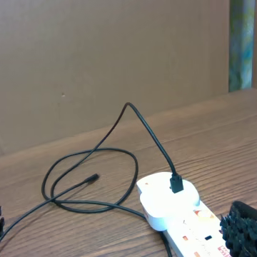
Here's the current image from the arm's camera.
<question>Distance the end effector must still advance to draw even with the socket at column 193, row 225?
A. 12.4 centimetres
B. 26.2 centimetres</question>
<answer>A</answer>
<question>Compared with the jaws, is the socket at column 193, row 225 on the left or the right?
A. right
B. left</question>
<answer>A</answer>
